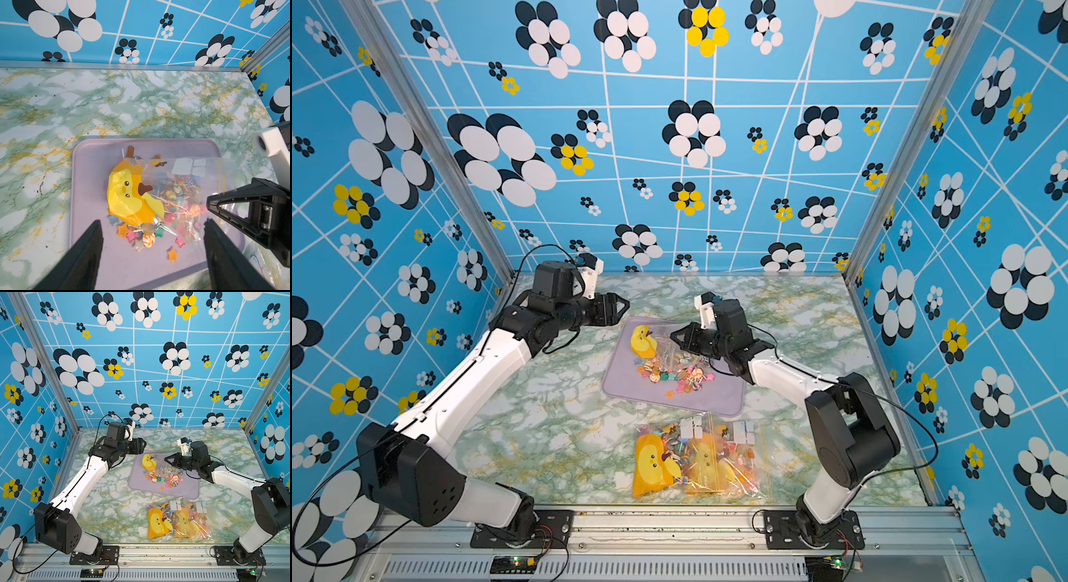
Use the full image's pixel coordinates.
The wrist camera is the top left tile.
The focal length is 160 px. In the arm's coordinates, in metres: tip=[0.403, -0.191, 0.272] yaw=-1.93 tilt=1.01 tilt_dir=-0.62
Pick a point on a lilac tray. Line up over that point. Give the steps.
Lilac tray: pixel (91, 175)
Spot straight below the gripper: (100, 228)
Error right in the picture ≈ -0.030 m
Error up in the picture ≈ 0.090 m
Picture right, in the arm's axes = (cos(yaw), sin(yaw)) = (cos(-1.93), sin(-1.93)) = (-0.352, -0.936)
Picture up, in the arm's axes = (-sin(yaw), cos(yaw)) = (0.936, -0.352)
Move = error right * picture right + error up * picture up = -0.030 * (-0.352, -0.936) + 0.090 * (0.936, -0.352) = (0.095, -0.004) m
Goal = tip + move = (0.403, -0.191) + (0.095, -0.004) = (0.498, -0.195) m
Distance to move = sqrt(0.095^2 + (-0.004)^2) = 0.095 m
Lined up before the move (within 0.02 m)? 0.095 >= 0.02, so no
